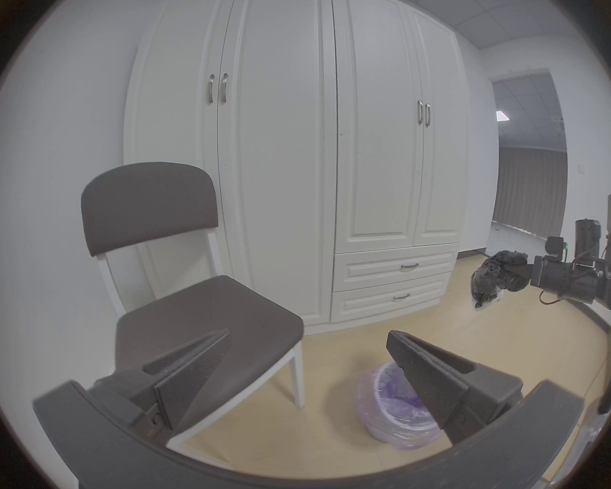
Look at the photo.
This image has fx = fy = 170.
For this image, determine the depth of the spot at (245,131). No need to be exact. From the viewpoint of this photo, the spot at (245,131) is 482 millimetres away.
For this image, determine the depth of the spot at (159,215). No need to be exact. From the viewpoint of this photo, the spot at (159,215) is 374 millimetres away.
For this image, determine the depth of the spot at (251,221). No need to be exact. From the viewpoint of this photo, the spot at (251,221) is 581 millimetres away.
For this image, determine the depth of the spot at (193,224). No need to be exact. From the viewpoint of this photo, the spot at (193,224) is 459 millimetres away.
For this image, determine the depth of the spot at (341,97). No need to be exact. From the viewpoint of this photo, the spot at (341,97) is 487 millimetres away.
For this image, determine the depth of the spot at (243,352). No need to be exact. From the viewpoint of this photo, the spot at (243,352) is 264 millimetres away.
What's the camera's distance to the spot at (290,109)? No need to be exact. The estimated depth of the spot at (290,109) from the camera is 480 millimetres.
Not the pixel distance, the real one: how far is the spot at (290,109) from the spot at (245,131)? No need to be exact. Straight-line distance, the spot at (290,109) to the spot at (245,131): 165 millimetres.
